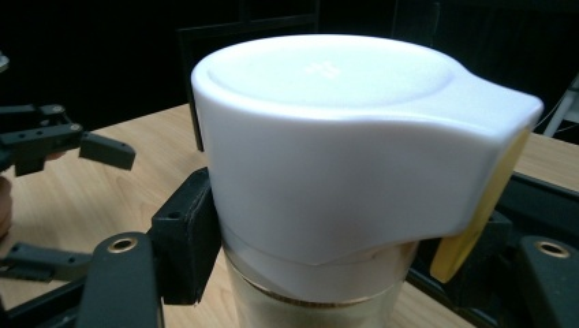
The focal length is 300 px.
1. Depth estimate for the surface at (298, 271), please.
6.6 centimetres.
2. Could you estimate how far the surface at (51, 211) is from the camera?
24.1 centimetres.
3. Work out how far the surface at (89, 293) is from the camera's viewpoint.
5.4 centimetres.
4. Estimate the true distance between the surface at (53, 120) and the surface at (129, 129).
15.7 centimetres.
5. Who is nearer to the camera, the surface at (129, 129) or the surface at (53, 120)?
The surface at (53, 120).
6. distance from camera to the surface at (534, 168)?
28.7 centimetres.
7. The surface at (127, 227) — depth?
22.6 centimetres.
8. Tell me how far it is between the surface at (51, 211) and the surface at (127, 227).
7.4 centimetres.
